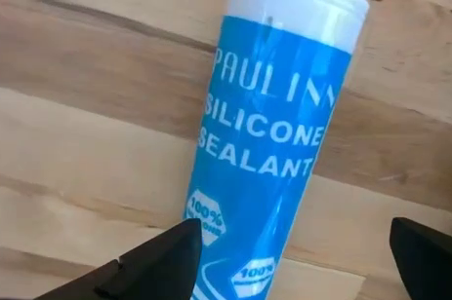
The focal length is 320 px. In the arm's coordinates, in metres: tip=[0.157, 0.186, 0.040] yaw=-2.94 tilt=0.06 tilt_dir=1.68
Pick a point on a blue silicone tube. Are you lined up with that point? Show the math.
Blue silicone tube: pixel (287, 40)
Where the gripper would land: (300, 208)
Error right in the picture ≈ -0.006 m
Error up in the picture ≈ 0.059 m
Picture right, in the arm's axes = (cos(yaw), sin(yaw)) = (cos(-2.94), sin(-2.94)) = (-0.980, -0.200)
Picture up, in the arm's axes = (-sin(yaw), cos(yaw)) = (0.200, -0.980)
Move = error right × picture right + error up × picture up = -0.006 × (-0.980, -0.200) + 0.059 × (0.200, -0.980) = (0.018, -0.057) m
Goal = tip + move = (0.157, 0.186) + (0.018, -0.057) = (0.175, 0.129) m
Length of the move = √(0.018² + (-0.057)²) = 0.060 m
Lined up (within 0.02 m)? 0.060 ≥ 0.02, so no
